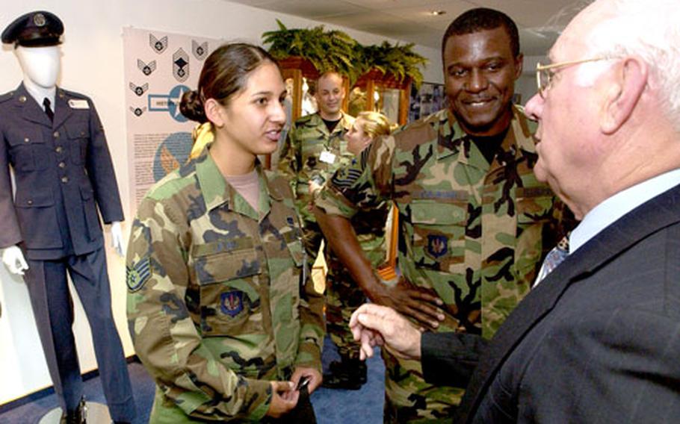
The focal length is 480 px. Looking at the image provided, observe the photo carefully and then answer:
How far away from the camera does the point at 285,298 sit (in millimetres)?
1475

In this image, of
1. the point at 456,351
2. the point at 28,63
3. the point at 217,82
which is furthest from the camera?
the point at 28,63

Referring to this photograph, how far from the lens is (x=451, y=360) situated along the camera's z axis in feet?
3.70

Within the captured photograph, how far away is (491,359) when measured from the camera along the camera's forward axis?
72 centimetres

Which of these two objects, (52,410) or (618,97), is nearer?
(618,97)

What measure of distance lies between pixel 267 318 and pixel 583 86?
3.39 ft

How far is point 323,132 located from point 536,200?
2.53 m

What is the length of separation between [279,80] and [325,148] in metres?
2.32

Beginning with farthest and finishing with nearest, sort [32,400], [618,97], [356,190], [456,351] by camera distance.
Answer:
[32,400] > [356,190] > [456,351] > [618,97]

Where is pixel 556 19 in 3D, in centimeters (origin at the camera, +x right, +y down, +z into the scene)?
(54, -48, 120)

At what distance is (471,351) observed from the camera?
3.76 ft

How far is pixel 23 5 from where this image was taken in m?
2.67

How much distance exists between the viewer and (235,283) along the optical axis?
4.48ft

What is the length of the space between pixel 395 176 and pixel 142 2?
253 cm

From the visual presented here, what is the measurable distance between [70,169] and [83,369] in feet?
4.67

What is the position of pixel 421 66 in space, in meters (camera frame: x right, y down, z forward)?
(1.07, -1.90, 6.30)

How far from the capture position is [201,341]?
132 centimetres

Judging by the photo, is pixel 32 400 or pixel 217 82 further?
pixel 32 400

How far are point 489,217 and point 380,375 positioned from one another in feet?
7.17

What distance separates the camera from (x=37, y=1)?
2.74m

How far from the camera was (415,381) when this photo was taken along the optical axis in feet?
5.25

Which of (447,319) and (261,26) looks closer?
(447,319)

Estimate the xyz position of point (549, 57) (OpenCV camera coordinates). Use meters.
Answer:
(0.37, -0.27, 0.84)
